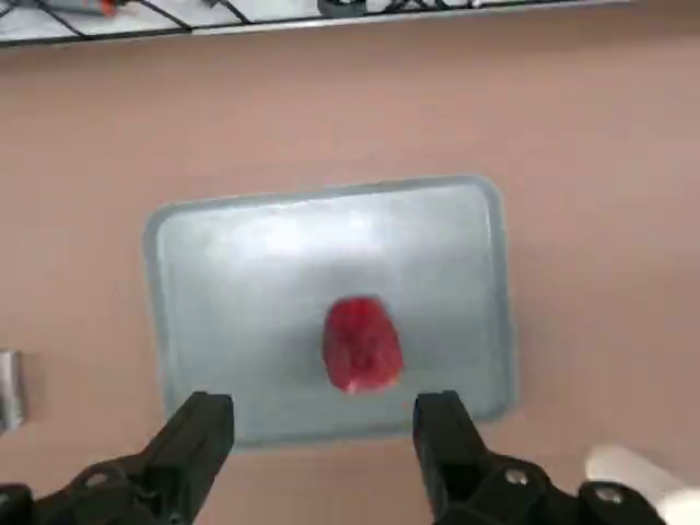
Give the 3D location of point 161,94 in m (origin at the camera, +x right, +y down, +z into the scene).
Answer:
(-0.185, -0.166, 0.405)

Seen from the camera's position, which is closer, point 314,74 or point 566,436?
point 314,74

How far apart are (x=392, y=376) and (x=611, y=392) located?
0.245 m

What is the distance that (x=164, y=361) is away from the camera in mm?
421

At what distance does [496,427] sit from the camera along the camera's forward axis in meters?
0.433

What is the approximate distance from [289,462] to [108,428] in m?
0.186

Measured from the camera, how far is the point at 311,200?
0.414m

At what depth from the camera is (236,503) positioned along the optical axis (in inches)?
17.03

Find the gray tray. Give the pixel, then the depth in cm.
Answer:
(219, 263), 41.6 cm

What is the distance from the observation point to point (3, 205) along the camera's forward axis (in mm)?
408

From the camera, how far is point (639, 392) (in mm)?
435

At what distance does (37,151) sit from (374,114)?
0.328m

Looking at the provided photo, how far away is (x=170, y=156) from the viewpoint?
0.409m

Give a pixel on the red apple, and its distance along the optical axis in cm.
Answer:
(361, 342), 36.1 cm

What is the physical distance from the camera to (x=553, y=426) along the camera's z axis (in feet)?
1.426

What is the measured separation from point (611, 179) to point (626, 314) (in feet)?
0.451

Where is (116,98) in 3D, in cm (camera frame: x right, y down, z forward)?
(-22.8, -16.2, 40.4)
